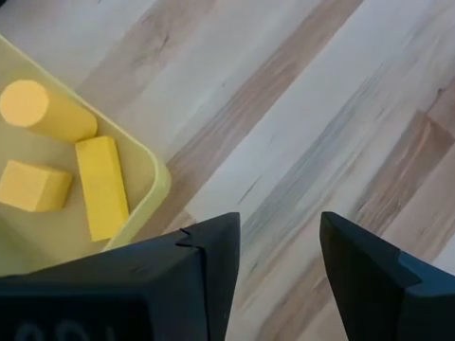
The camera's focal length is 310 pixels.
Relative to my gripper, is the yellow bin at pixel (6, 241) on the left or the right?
left
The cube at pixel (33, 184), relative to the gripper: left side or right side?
left
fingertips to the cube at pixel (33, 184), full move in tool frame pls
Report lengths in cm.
left: 16.1 / down: 2.2 / forward: 9.7
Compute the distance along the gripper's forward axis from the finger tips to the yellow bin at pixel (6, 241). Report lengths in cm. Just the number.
10.3
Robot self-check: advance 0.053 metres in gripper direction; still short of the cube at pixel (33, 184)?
Yep.
